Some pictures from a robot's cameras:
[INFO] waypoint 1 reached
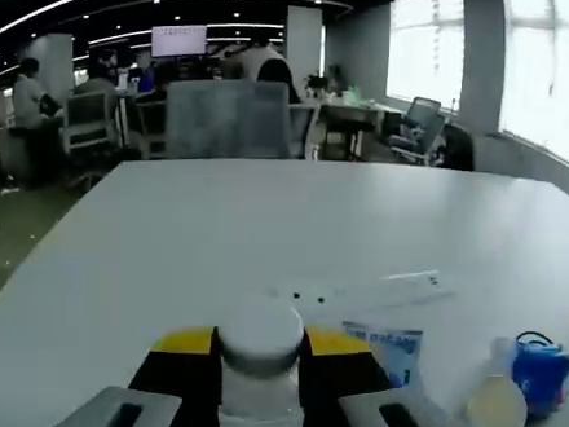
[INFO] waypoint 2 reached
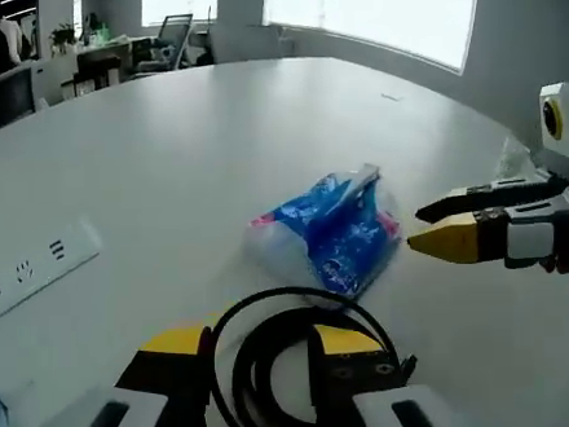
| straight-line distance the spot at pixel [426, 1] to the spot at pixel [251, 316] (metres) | 2.045 |
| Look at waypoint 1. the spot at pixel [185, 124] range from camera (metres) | 0.952 |
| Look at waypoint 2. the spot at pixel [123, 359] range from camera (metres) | 0.143 |
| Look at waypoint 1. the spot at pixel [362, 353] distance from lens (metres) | 0.085 |
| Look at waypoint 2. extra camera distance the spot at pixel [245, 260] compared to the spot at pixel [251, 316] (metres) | 0.036 |
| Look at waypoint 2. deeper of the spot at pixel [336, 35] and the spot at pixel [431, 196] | spot at pixel [336, 35] |
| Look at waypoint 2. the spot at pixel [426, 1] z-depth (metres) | 1.237 |
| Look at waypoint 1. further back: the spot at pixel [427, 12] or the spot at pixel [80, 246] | spot at pixel [427, 12] |
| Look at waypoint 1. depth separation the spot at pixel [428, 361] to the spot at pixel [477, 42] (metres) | 1.591 |
